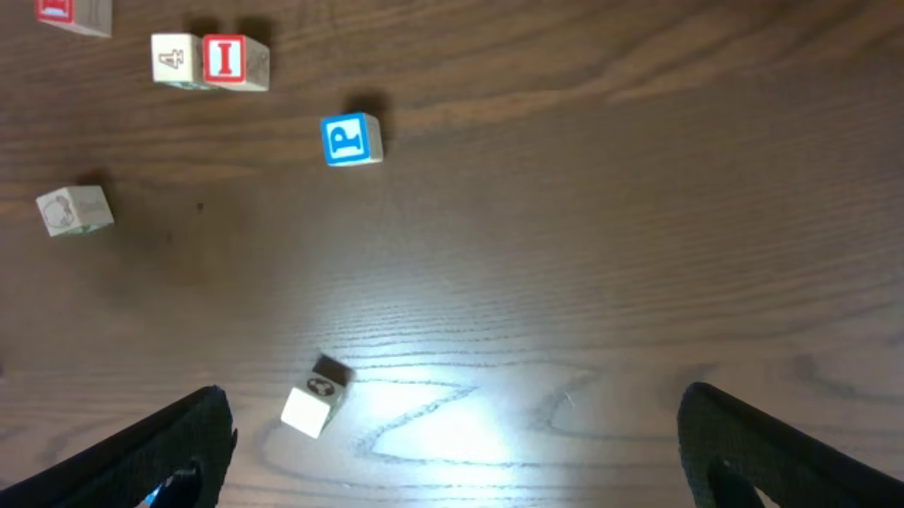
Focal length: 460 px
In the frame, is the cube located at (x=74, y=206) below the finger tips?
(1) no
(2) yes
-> (1) no
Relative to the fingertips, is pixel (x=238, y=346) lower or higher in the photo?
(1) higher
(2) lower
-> (1) higher
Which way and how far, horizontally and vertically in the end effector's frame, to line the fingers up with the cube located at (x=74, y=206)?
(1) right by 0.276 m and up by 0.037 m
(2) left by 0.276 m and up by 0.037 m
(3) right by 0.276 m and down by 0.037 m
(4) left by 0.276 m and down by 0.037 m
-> (4) left by 0.276 m and down by 0.037 m
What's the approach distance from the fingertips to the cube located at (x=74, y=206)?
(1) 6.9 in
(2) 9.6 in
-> (2) 9.6 in
